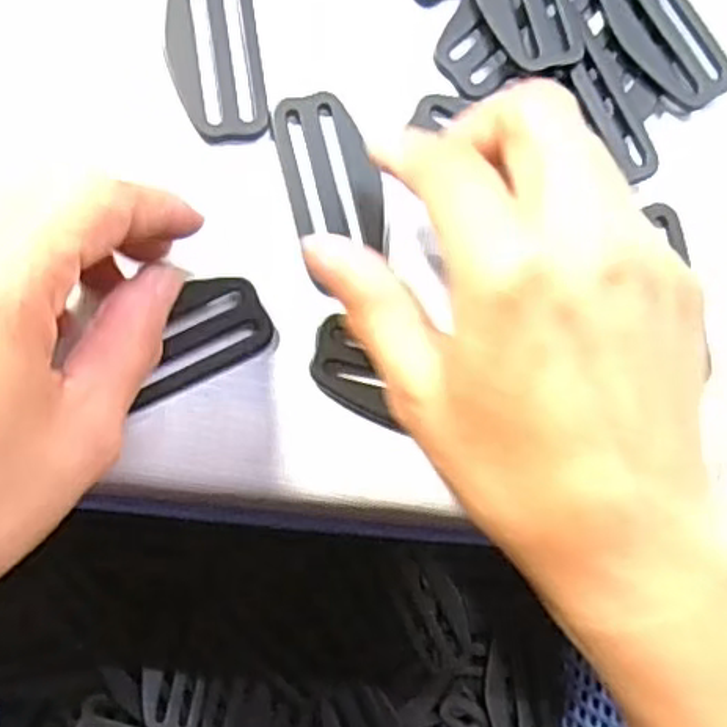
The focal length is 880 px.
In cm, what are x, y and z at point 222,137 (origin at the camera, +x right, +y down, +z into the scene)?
(-4.3, -6.8, 27.5)

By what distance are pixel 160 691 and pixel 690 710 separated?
228 millimetres

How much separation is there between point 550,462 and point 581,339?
28 millimetres

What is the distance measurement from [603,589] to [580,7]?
0.196 metres

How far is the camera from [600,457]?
19.4 centimetres

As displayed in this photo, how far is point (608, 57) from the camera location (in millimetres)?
297

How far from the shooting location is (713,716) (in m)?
0.202

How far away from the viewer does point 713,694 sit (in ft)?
0.662

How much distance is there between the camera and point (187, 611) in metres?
0.358

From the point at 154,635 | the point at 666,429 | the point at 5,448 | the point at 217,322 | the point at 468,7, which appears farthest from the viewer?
the point at 154,635

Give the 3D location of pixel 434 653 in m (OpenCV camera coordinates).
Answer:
(0.031, 0.129, 0.378)

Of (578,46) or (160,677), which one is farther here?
(160,677)

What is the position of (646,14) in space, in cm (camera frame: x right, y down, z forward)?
(9.1, -11.2, 30.2)

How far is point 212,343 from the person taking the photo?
0.869ft

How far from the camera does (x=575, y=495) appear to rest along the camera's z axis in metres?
0.195

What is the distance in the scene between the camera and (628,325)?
0.199 m

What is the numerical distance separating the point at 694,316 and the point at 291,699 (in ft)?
0.788

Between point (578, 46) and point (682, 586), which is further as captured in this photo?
point (578, 46)

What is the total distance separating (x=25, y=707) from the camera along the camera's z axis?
35.9cm

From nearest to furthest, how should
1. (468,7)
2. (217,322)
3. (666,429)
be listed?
(666,429) → (217,322) → (468,7)

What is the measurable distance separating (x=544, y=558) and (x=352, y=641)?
191 millimetres

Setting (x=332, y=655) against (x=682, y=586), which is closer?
(x=682, y=586)

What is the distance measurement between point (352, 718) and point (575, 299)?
246mm
